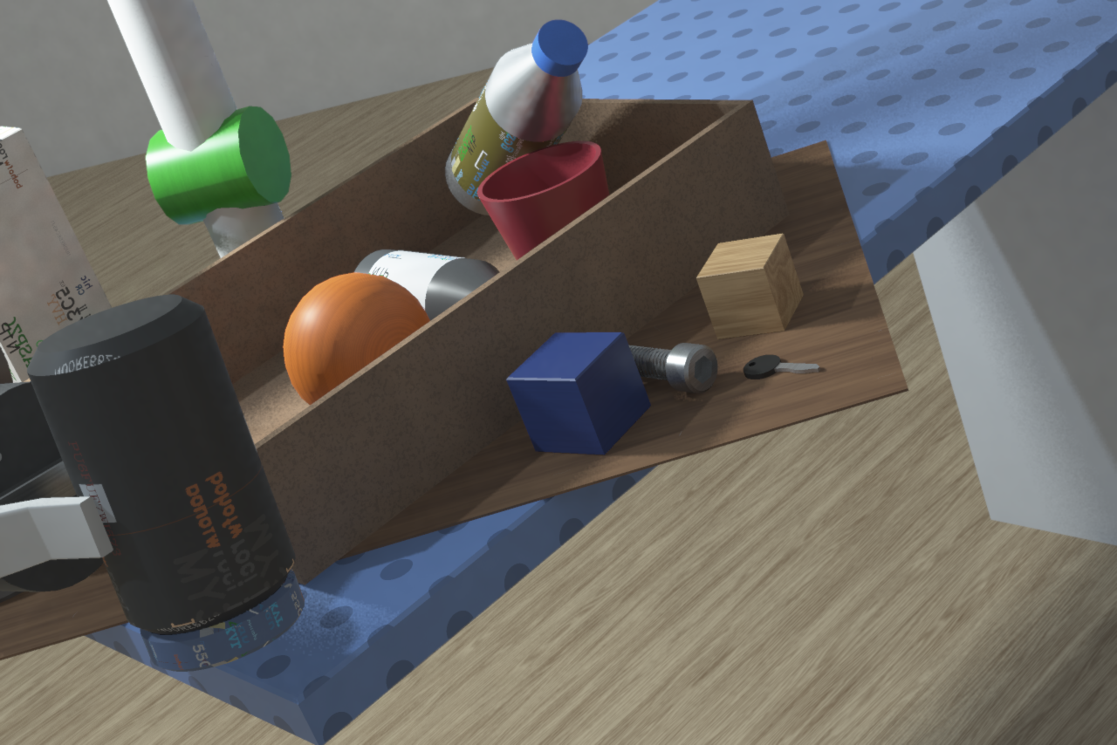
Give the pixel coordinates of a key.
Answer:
(774, 365)

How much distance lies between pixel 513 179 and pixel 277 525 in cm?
48.1

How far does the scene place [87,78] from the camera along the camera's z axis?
15.258 feet

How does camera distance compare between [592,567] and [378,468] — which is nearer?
[378,468]

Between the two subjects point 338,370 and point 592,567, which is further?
point 592,567

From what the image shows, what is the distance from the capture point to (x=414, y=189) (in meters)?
1.238

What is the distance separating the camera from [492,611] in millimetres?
2226

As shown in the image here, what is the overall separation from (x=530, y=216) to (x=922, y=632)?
3.271 feet

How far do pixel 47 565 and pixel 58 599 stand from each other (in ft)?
0.959

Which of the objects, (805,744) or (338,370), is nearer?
(338,370)

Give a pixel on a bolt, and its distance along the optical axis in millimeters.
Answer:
[679,365], 933 millimeters

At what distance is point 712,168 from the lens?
1.058 m

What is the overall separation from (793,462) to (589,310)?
1.314 meters

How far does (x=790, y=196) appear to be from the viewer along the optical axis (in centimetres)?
112.8

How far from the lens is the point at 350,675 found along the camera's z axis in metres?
0.841

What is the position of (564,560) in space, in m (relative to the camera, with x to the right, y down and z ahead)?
(0.007, 0.229, 2.273)

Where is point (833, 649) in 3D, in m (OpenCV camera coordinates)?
(0.286, 0.287, 1.931)

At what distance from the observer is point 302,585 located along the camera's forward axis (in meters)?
0.914

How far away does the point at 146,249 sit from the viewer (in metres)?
3.989
